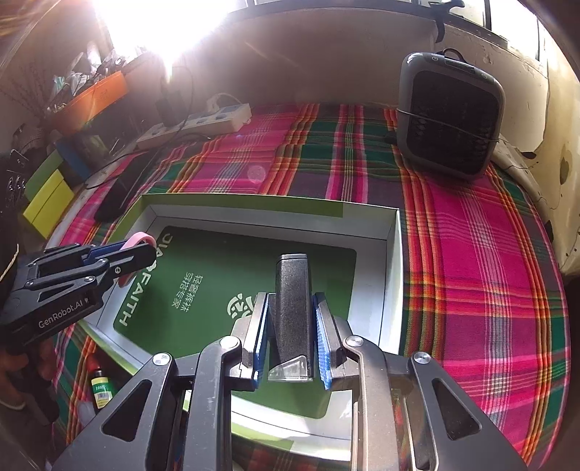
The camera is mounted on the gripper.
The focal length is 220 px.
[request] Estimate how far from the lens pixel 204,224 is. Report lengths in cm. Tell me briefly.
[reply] Approximately 20 centimeters.
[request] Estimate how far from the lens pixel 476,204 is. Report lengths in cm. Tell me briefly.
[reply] Approximately 17 centimeters.
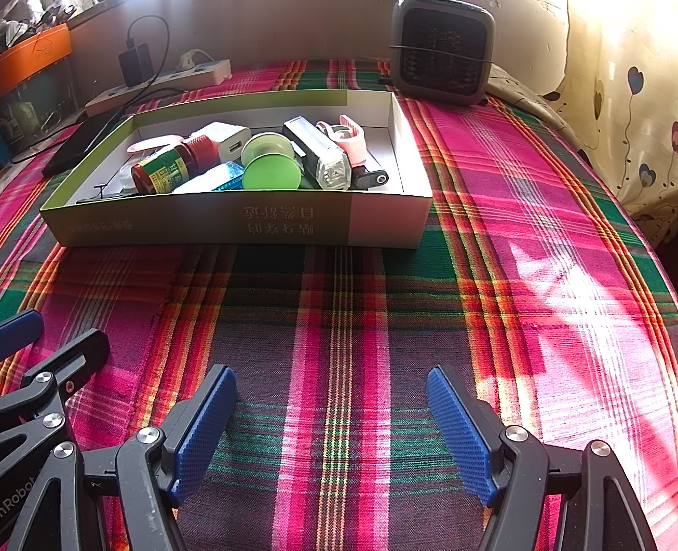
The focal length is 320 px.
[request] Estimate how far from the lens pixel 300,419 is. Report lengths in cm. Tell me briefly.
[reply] Approximately 11 centimeters.
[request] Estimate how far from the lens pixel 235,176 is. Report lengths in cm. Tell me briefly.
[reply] Approximately 18 centimeters.
